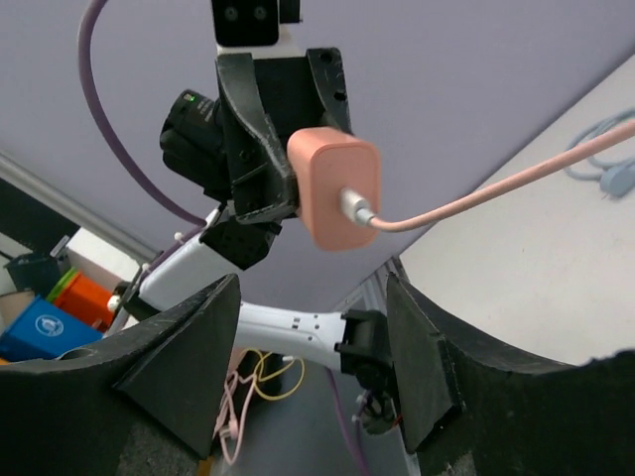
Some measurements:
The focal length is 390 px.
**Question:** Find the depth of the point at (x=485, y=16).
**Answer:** around 61.8 cm

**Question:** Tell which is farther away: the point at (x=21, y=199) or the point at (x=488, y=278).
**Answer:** the point at (x=21, y=199)

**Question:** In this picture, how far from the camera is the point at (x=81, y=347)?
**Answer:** around 8.0 cm

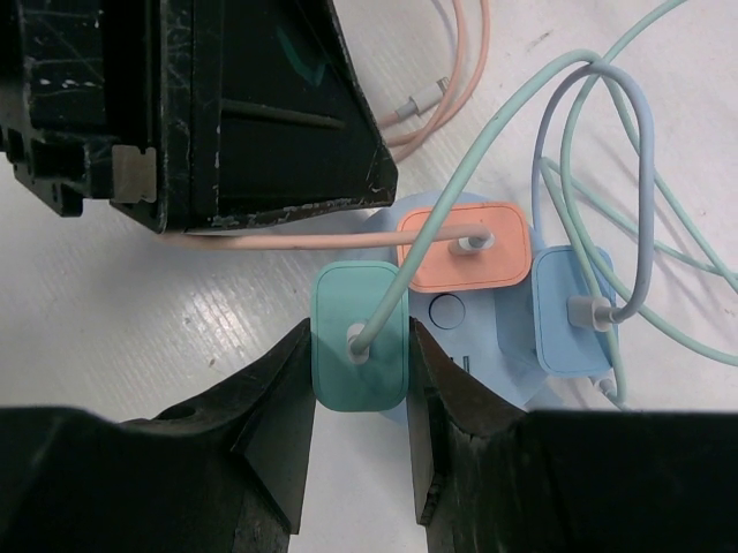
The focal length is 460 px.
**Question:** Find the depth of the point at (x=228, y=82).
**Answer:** around 9.3 cm

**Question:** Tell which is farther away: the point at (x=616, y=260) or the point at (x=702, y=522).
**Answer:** the point at (x=616, y=260)

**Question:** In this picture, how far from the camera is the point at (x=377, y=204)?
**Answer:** around 14.4 cm

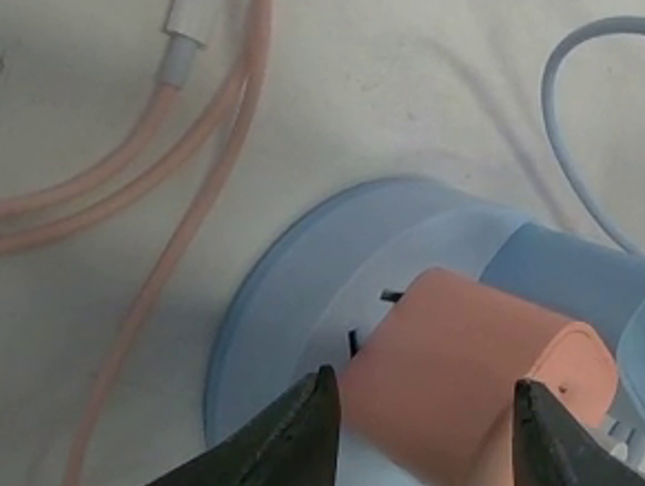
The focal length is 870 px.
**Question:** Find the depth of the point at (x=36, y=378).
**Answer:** around 17.7 cm

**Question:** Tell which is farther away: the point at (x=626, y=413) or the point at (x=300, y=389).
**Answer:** the point at (x=626, y=413)

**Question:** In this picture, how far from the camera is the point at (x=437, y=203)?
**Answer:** around 20.1 cm

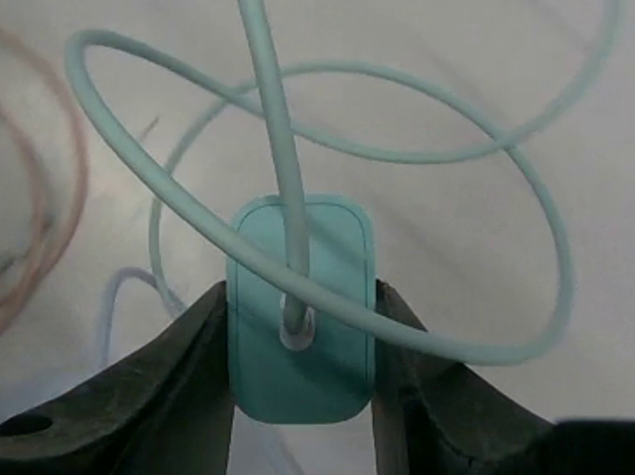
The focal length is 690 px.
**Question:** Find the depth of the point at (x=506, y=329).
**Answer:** around 31.3 cm

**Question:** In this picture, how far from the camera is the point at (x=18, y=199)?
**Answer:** around 28.0 cm

